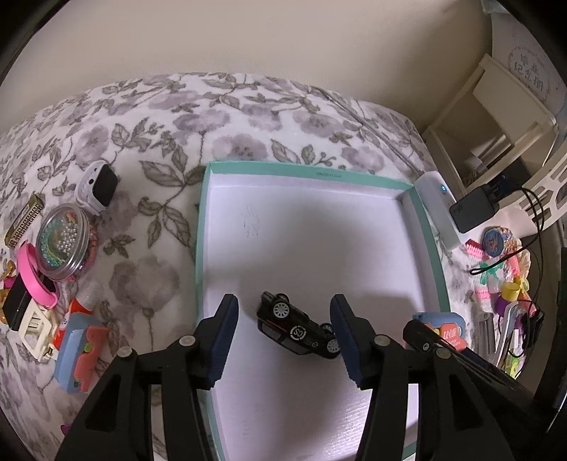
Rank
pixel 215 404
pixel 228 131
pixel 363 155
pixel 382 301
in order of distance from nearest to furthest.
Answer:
pixel 215 404
pixel 382 301
pixel 228 131
pixel 363 155

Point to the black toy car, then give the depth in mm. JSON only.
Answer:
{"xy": [299, 332], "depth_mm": 132}

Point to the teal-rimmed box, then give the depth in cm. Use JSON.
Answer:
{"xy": [200, 220], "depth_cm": 14.6}

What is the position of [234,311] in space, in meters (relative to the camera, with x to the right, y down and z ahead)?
(-0.025, 0.035, 0.107)

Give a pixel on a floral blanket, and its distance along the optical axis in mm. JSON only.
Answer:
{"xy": [149, 149], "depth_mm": 193}

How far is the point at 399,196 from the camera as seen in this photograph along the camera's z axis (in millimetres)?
239

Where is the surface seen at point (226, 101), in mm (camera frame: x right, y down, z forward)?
(-77, -195, 247)

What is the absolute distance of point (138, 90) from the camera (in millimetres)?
229

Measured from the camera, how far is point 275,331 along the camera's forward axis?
0.133 metres

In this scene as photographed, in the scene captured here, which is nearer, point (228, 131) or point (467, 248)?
point (228, 131)

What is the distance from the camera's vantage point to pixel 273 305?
5.21 inches

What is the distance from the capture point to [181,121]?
217 mm

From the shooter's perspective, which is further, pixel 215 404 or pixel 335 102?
pixel 335 102

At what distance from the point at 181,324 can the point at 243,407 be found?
3.11 inches

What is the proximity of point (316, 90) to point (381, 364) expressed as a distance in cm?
39.4

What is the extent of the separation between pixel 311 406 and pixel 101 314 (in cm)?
18.8

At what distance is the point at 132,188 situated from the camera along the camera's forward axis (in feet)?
0.570

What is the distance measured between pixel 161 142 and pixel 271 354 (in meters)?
0.243

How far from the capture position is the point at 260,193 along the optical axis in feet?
0.654

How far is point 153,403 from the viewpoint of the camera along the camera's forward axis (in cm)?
11.3
